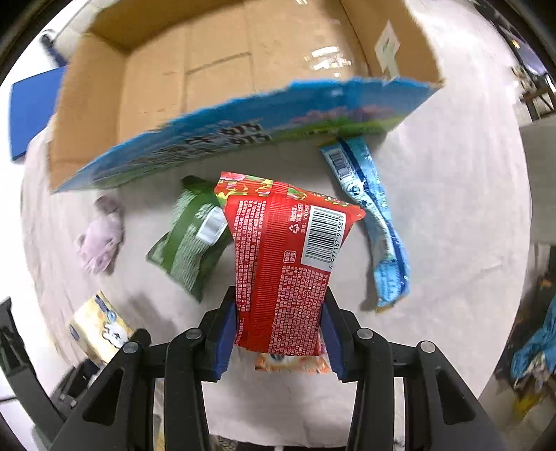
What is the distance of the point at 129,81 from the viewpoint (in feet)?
0.743

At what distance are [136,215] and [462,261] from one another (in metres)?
0.390

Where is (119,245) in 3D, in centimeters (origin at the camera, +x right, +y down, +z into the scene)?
(-21.8, 2.5, 24.0)

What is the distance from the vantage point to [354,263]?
19.7 centimetres

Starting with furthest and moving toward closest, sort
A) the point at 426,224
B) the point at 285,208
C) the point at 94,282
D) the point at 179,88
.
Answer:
the point at 94,282 > the point at 179,88 > the point at 426,224 > the point at 285,208

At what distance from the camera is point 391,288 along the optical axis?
17.4cm

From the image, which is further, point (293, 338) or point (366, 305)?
point (366, 305)

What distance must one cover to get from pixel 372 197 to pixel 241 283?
0.139m

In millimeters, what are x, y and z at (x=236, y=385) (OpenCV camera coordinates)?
(-55, 210, 226)

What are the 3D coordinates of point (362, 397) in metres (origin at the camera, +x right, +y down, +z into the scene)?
(0.024, 0.048, 0.044)

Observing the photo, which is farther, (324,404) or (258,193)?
(324,404)

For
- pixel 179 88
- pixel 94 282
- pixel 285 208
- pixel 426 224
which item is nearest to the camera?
pixel 285 208

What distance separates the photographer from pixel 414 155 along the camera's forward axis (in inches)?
7.12

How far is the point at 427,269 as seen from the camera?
18.5 centimetres

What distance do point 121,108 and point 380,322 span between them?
44.5cm

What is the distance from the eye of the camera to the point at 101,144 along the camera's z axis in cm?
20.4

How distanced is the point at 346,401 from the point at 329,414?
0.116 ft

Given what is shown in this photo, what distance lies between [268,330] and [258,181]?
7.5 centimetres

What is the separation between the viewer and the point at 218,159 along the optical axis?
0.211 m

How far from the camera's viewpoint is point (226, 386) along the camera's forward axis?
0.228 meters

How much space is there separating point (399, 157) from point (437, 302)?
0.536ft

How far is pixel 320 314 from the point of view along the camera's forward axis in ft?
0.324

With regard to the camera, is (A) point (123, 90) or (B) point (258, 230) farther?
(A) point (123, 90)
